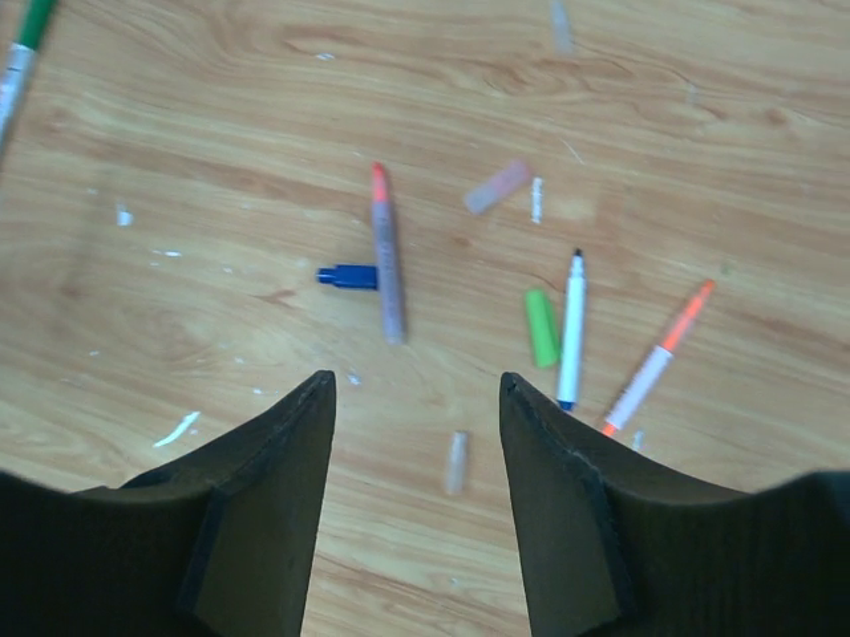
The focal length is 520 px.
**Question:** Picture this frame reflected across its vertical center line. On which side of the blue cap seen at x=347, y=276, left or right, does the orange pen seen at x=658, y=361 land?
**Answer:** Left

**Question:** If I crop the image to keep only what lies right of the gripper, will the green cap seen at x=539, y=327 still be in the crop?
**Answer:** Yes

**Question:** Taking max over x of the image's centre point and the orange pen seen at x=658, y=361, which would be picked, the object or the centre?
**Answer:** The object

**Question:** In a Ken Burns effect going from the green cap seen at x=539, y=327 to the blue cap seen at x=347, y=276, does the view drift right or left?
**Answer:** Left

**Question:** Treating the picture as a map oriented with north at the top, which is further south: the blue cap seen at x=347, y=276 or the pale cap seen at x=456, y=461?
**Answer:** The pale cap

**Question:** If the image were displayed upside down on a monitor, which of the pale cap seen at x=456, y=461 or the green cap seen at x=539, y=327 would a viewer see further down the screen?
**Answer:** The green cap

